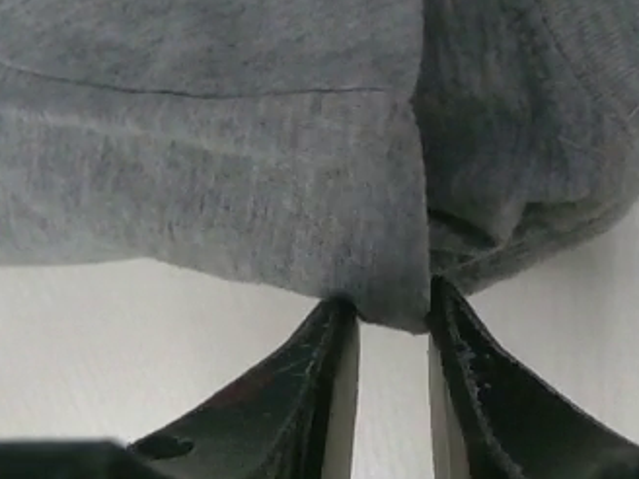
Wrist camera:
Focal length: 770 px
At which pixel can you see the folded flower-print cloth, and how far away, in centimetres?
not in view
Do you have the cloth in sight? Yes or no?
yes
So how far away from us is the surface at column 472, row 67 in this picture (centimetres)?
12.6 centimeters
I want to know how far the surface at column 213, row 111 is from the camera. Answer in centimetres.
13.9 centimeters
